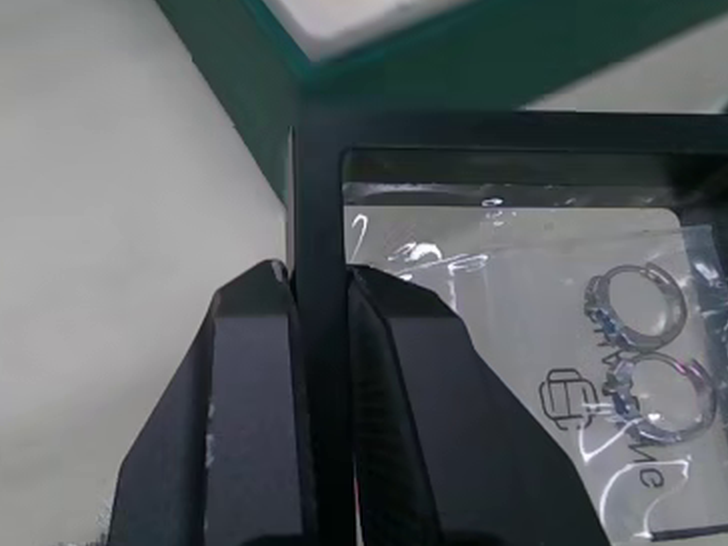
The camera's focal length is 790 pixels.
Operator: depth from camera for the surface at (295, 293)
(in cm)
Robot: I'd estimate 10.1 cm.
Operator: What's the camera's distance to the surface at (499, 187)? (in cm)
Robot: Close to 11.5 cm.
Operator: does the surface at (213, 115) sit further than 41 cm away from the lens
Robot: no
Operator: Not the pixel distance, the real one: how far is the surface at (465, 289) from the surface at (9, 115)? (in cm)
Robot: It comes to 16.1 cm.
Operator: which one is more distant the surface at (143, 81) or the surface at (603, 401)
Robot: I'd go with the surface at (143, 81).
